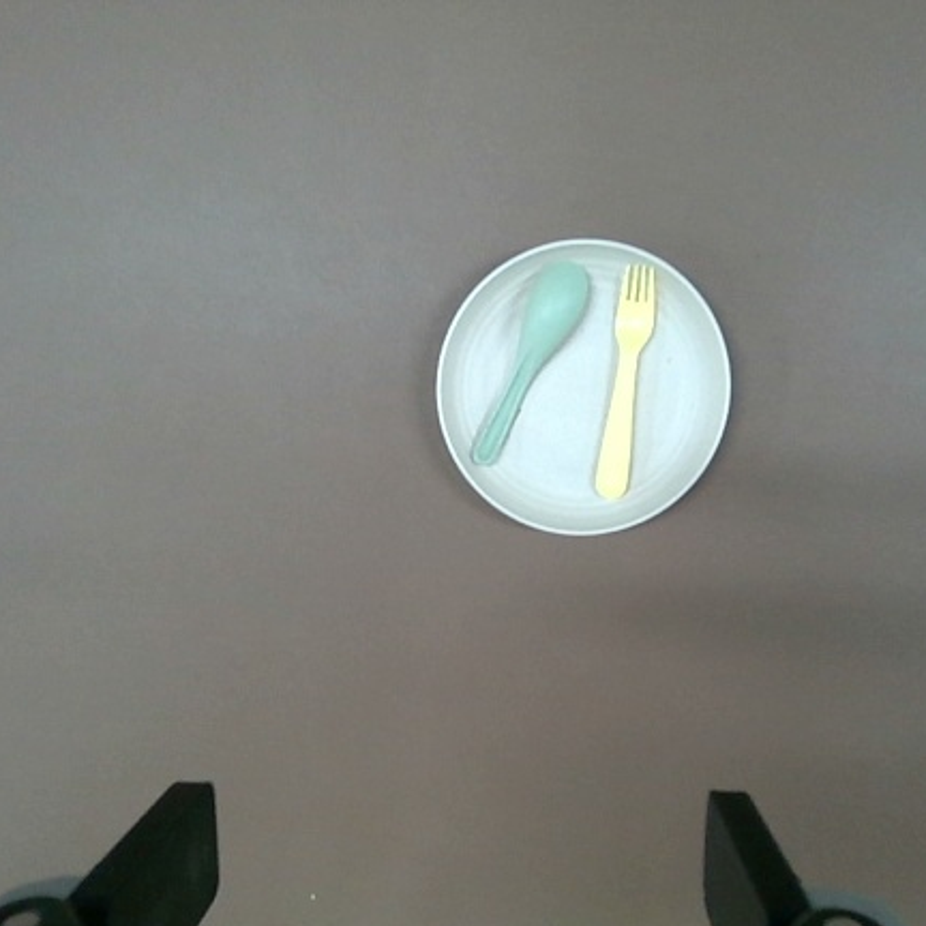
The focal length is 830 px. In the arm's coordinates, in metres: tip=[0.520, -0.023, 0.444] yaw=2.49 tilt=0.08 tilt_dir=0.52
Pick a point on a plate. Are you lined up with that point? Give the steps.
Plate: pixel (539, 483)
Spot straight below the gripper: (518, 517)
Gap right in the picture ≈ 0.015 m
Gap up in the picture ≈ 0.022 m
Picture right, in the arm's axes = (cos(yaw), sin(yaw)) = (cos(2.49), sin(2.49)) = (-0.795, 0.606)
Picture up, in the arm's axes = (-sin(yaw), cos(yaw)) = (-0.606, -0.795)
Move = gap right * picture right + gap up * picture up = 0.015 * (-0.795, 0.606) + 0.022 * (-0.606, -0.795) = (-0.025, -0.008) m
New position = tip + move = (0.520, -0.023) + (-0.025, -0.008) = (0.495, -0.031) m
Length of the move = sqrt((-0.025)^2 + (-0.008)^2) = 0.026 m
Lined up (within 0.02 m)? 0.026 >= 0.02, so no
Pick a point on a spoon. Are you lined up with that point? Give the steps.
Spoon: pixel (558, 299)
Spot straight below the gripper: (518, 517)
Gap right in the picture ≈ 0.030 m
Gap up in the picture ≈ 0.147 m
Picture right, in the arm's axes = (cos(yaw), sin(yaw)) = (cos(2.49), sin(2.49)) = (-0.795, 0.606)
Picture up, in the arm's axes = (-sin(yaw), cos(yaw)) = (-0.606, -0.795)
Move = gap right * picture right + gap up * picture up = 0.030 * (-0.795, 0.606) + 0.147 * (-0.606, -0.795) = (-0.113, -0.099) m
New position = tip + move = (0.520, -0.023) + (-0.113, -0.099) = (0.407, -0.122) m
Length of the move = sqrt((-0.113)^2 + (-0.099)^2) = 0.150 m
Lined up (within 0.02 m)? 0.150 >= 0.02, so no
